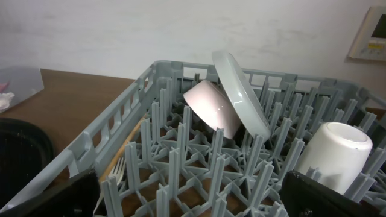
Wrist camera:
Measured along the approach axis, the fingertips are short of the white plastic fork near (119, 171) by 14.4 cm.
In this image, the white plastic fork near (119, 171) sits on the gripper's left.
